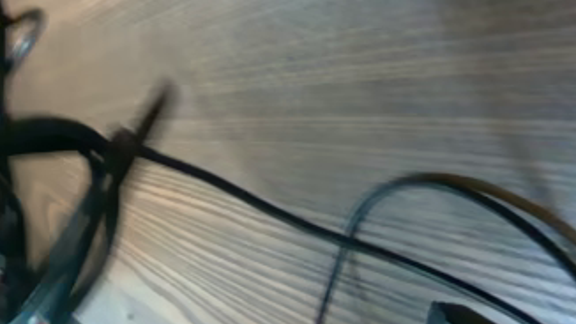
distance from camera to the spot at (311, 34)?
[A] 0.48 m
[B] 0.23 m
B
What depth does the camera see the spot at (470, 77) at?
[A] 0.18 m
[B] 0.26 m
A
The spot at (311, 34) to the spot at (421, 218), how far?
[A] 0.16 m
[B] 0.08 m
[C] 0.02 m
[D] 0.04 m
B
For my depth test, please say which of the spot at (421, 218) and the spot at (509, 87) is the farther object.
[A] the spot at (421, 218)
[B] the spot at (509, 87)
A
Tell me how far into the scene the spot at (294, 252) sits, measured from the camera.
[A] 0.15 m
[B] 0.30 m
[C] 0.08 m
B
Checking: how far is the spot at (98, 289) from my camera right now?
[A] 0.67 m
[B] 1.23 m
A
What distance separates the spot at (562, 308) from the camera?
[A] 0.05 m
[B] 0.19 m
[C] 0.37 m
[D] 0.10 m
B
